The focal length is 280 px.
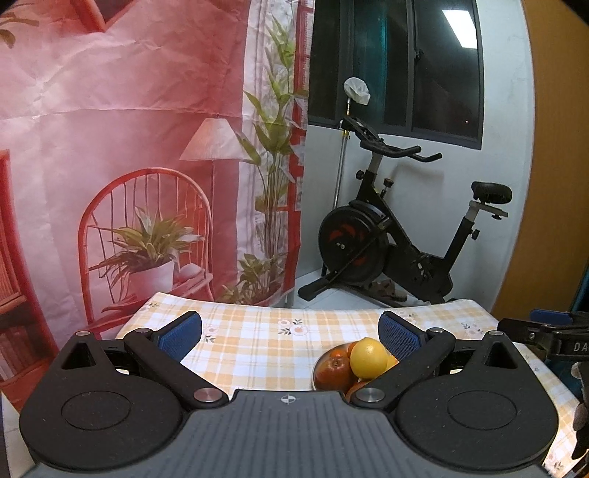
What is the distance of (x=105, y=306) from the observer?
547 millimetres

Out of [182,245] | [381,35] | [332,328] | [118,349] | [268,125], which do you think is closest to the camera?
[118,349]

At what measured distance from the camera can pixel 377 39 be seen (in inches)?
59.36

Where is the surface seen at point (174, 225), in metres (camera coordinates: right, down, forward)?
(-0.298, -0.060, 0.676)

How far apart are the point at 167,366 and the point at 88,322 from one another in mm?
637

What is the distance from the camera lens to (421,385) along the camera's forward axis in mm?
58

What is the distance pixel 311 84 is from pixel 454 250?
1342 mm

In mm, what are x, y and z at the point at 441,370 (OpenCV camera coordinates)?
(56, 45, 82)

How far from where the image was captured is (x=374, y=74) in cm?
162.6

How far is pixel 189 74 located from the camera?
0.560 m

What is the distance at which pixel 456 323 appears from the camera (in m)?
0.575

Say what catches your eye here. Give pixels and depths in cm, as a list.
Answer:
- yellow citrus (368, 359): 35.3 cm
- apple (333, 371): 37.8 cm

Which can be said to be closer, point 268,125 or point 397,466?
point 397,466

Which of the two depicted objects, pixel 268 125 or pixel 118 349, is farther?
pixel 268 125

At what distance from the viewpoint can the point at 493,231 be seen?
1184mm

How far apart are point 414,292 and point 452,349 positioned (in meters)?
1.433

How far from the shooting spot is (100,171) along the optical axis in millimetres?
463

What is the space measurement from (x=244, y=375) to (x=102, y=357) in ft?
1.317
